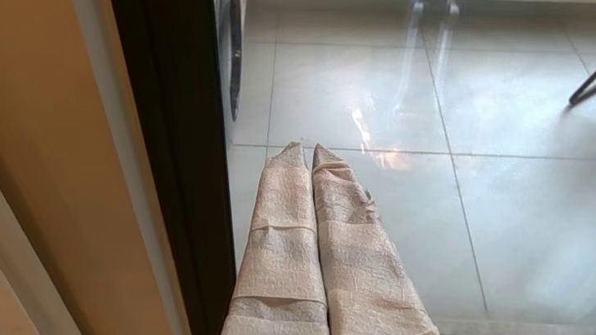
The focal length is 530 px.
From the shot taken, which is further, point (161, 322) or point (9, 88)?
point (161, 322)

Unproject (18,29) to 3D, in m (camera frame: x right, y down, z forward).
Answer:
(-0.268, -0.132, 0.504)

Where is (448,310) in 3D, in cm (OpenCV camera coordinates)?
(37.3, 35.9, 132.6)

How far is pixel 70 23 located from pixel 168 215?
0.41m

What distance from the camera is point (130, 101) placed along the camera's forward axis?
0.66 meters

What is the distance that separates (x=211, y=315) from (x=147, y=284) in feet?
1.00

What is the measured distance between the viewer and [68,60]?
0.53 meters

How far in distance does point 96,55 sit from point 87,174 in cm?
17.3

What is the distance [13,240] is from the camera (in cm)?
63.8

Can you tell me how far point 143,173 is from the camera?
0.74 m

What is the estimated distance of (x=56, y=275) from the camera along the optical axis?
825mm

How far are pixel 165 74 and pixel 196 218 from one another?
0.947ft

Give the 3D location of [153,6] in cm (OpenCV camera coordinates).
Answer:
(-15.8, -17.6, 58.8)

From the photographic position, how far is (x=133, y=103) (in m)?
0.67

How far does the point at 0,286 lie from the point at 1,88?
24.1cm

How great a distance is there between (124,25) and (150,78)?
7.6cm

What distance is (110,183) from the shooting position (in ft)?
2.19

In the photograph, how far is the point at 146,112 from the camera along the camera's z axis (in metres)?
0.69

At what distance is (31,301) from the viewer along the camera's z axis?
2.284ft
